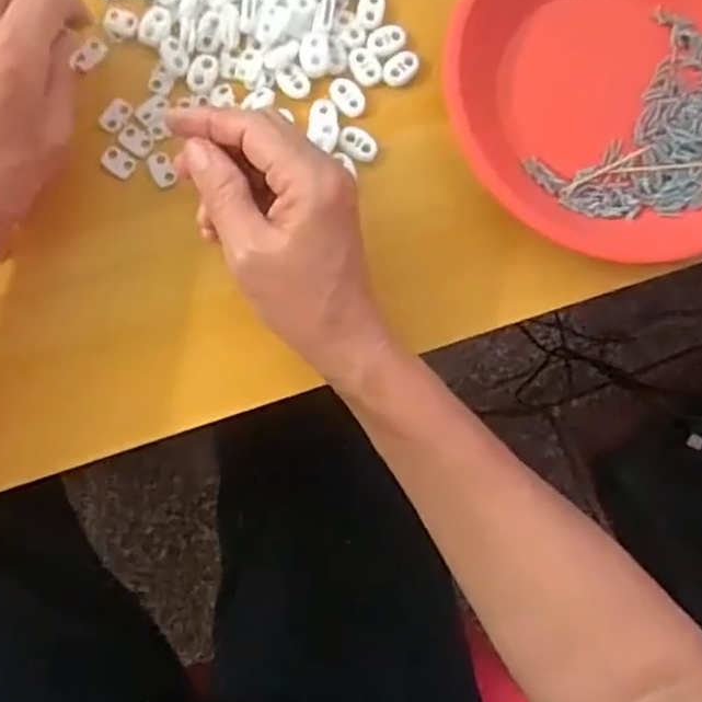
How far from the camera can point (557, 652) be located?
34.3cm

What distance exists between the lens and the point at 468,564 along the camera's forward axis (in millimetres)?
364

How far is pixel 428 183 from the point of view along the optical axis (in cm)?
39.5

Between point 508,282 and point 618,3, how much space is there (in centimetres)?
17.7

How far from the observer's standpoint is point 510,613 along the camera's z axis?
0.356 metres

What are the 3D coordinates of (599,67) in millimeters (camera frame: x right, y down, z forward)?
(142, -164, 415)

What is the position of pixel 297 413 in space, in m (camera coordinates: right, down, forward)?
(-0.040, 0.044, 0.514)

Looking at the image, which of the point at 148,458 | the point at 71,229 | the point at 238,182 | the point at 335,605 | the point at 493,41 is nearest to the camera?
the point at 238,182

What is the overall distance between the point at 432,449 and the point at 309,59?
0.709 ft

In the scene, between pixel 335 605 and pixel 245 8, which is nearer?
pixel 245 8

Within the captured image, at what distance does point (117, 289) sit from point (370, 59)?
0.616ft

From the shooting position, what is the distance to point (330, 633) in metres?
0.493

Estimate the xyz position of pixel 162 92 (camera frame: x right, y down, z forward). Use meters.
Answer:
(-0.103, -0.141, 0.376)

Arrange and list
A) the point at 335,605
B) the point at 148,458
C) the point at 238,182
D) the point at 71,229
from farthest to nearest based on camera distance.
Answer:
the point at 148,458 > the point at 335,605 > the point at 71,229 > the point at 238,182

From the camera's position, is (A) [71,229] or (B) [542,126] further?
(B) [542,126]

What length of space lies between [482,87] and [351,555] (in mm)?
311

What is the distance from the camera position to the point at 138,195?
37.1 cm

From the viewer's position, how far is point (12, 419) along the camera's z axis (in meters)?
0.363

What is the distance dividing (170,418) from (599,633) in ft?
0.740

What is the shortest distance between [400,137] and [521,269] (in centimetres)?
9.9

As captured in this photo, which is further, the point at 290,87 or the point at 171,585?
the point at 171,585

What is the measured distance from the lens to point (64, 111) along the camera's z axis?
1.072 feet

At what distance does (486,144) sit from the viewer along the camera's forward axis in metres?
0.397
